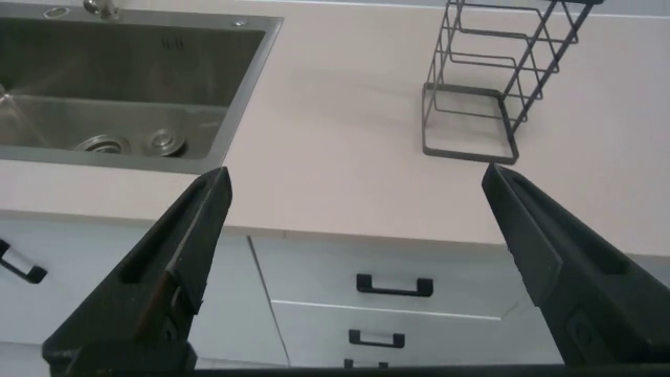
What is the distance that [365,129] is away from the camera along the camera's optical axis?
47.8 cm

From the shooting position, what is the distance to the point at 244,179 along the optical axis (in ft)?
1.36

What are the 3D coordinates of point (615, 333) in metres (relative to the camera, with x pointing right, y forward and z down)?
(0.058, 0.068, 0.029)

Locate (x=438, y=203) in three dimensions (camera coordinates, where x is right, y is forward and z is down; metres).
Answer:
(0.122, 0.395, 0.012)

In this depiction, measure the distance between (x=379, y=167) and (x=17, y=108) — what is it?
35.44 inches

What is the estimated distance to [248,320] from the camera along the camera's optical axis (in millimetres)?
673

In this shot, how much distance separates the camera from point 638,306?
0.224ft

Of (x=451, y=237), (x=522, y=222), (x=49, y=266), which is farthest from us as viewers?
(x=49, y=266)

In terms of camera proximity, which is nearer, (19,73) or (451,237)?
(451,237)

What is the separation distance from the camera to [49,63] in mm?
761

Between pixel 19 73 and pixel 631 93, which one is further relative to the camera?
pixel 19 73

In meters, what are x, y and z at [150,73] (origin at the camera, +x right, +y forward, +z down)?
(-0.405, 0.756, -0.265)

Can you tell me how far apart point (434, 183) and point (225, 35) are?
1.734 feet

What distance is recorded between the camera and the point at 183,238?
9.1 cm

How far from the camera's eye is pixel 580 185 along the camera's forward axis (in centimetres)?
42.0

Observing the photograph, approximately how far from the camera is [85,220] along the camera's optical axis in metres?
0.38

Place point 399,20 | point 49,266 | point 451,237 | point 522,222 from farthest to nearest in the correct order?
point 399,20, point 49,266, point 451,237, point 522,222

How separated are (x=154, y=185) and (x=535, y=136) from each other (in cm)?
50.9

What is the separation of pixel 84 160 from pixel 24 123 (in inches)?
20.95

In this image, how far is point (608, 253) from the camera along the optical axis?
0.08m

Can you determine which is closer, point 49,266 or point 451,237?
point 451,237

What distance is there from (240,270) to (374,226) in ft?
0.72

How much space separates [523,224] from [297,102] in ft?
1.49
